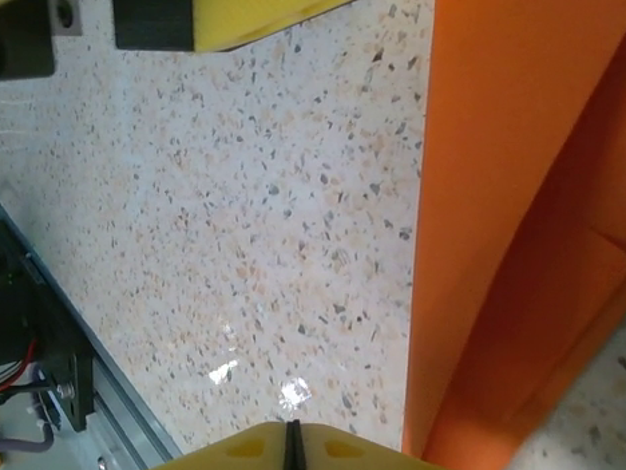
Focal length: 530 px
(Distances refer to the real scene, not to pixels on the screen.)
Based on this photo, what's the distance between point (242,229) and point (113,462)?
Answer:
20.8 centimetres
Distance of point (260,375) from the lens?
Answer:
16.7 centimetres
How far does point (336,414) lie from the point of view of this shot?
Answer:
14.2 centimetres
